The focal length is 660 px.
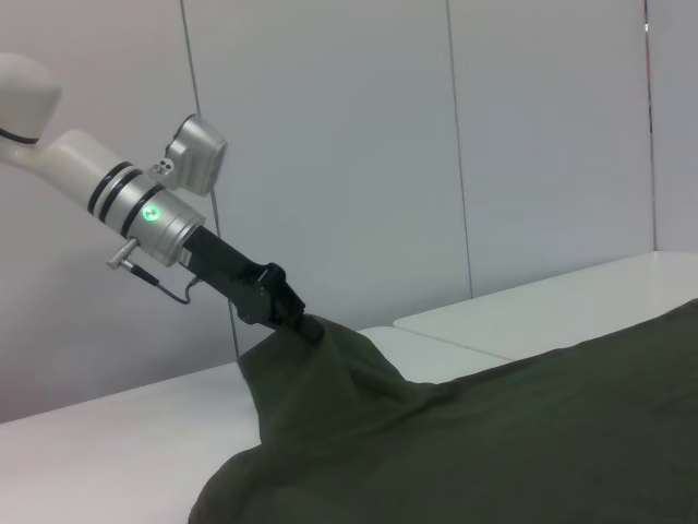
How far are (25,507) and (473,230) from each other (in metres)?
0.763

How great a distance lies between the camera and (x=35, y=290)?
802 mm

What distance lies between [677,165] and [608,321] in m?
0.501

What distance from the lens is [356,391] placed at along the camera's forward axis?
62.0 cm

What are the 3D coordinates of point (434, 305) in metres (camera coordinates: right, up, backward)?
(0.127, -0.068, -1.067)

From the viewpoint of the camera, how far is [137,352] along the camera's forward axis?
863 mm

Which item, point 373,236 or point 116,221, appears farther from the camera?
point 373,236

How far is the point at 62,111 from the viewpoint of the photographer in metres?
0.800

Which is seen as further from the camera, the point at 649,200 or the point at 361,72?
the point at 649,200

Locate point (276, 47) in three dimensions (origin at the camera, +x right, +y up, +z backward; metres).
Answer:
(-0.108, 0.294, -0.907)

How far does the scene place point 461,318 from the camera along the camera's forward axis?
3.106ft

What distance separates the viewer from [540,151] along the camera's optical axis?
3.688 ft

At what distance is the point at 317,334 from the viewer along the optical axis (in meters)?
0.652

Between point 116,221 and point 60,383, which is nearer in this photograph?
point 116,221

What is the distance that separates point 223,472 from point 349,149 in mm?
577

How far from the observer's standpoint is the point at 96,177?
60.7 centimetres

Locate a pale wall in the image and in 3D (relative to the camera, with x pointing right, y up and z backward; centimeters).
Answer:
[436, 143], at (12.7, 18.7, -103.4)

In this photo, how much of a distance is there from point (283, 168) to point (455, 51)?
338 millimetres
